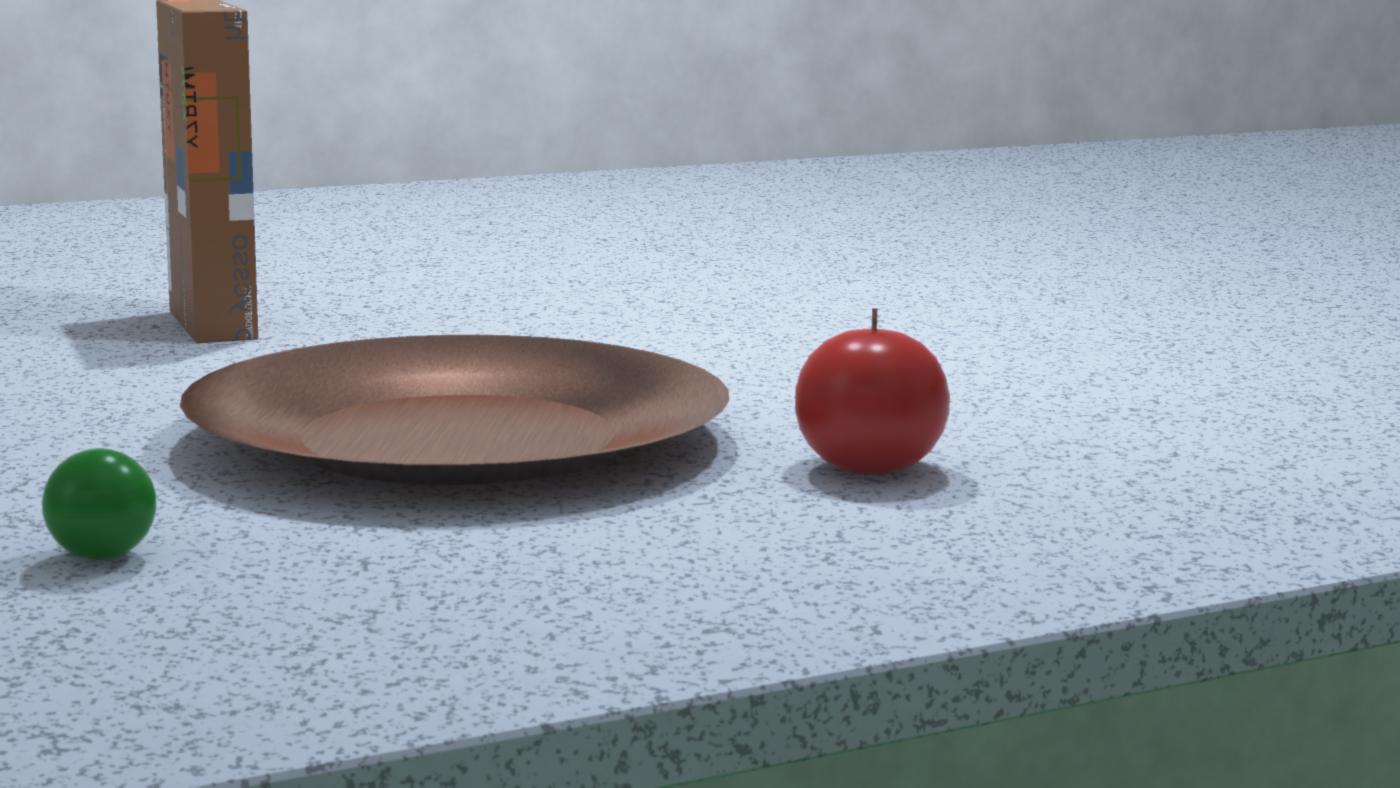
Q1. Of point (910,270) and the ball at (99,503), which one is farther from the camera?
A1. point (910,270)

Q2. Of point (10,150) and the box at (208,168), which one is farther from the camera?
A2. point (10,150)

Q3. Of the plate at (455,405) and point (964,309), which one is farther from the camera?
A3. point (964,309)

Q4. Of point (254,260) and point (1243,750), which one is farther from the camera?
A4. point (1243,750)

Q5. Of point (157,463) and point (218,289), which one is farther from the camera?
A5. point (218,289)

